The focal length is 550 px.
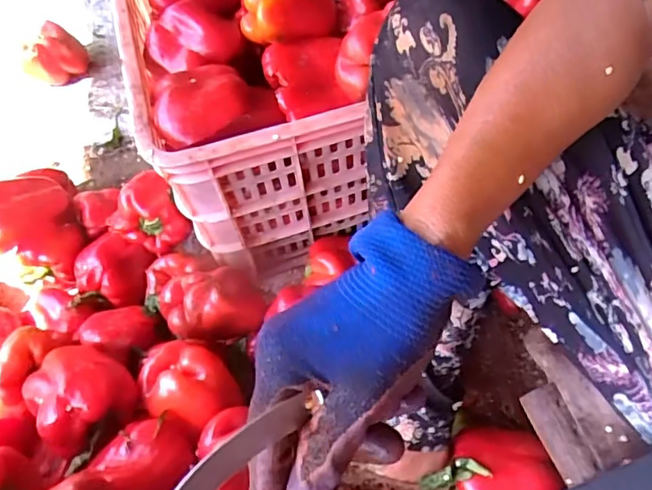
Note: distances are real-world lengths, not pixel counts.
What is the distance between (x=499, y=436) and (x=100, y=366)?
1.295 feet

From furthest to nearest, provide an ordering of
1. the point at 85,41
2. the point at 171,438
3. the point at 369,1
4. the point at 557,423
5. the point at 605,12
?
the point at 85,41
the point at 369,1
the point at 171,438
the point at 557,423
the point at 605,12

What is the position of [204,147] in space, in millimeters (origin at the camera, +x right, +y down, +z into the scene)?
(-106, -87, 479)

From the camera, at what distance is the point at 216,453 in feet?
0.753

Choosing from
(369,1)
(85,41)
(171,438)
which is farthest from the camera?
(85,41)

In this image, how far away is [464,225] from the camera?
257 mm

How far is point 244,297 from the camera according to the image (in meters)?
0.607

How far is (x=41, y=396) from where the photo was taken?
1.776 feet

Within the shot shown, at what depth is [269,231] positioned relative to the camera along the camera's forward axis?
649 millimetres

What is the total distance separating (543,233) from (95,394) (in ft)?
1.391

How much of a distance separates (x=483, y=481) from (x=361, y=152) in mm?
333

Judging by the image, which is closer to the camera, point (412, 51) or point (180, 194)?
point (412, 51)

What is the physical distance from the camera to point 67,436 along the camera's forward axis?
521 millimetres

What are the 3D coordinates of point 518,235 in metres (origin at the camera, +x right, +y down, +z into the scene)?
(0.125, -0.007, 0.352)

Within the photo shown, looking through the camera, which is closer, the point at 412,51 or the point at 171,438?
the point at 412,51

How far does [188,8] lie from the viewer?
1.826 feet

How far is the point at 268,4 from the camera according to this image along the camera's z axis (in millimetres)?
531

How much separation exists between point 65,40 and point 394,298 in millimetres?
865

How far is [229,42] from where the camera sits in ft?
1.847

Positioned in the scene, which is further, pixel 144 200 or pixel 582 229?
pixel 144 200

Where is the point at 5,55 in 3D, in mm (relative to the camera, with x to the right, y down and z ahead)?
(-544, -323, 931)

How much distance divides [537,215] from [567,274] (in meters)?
0.045
